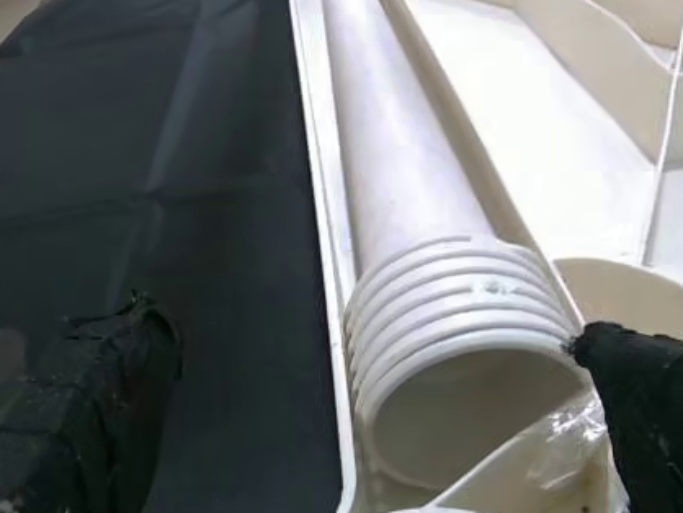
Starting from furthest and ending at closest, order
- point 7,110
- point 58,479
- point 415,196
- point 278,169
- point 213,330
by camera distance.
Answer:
1. point 7,110
2. point 278,169
3. point 213,330
4. point 415,196
5. point 58,479

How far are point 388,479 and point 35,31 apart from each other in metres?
0.455

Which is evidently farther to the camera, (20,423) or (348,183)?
(348,183)

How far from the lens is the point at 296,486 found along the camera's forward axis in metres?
0.171

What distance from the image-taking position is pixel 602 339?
0.098 meters

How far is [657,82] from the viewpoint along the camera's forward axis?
0.767 ft

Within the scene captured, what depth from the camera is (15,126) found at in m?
0.365

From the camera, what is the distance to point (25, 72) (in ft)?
1.386

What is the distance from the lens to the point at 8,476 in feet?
0.198

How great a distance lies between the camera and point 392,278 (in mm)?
137

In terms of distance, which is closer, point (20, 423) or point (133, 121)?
point (20, 423)

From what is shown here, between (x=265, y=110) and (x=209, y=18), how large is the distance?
145 millimetres

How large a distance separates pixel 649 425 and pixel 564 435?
0.031 meters

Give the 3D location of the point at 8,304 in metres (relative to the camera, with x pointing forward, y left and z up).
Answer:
(0.246, 0.123, -0.018)

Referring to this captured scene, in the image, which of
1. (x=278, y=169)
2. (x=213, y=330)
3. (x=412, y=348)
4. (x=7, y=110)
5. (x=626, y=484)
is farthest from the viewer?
(x=7, y=110)

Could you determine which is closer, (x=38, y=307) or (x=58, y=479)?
(x=58, y=479)

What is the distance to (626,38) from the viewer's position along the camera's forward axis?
252 mm

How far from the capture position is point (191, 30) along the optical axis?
43.2 centimetres

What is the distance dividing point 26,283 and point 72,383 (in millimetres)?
204

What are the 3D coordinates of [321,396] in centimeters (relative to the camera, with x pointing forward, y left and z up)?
(19.2, 0.6, -4.0)

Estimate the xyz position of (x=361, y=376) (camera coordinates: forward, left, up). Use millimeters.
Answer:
(130, -4, -24)

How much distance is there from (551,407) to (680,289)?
5.1 centimetres
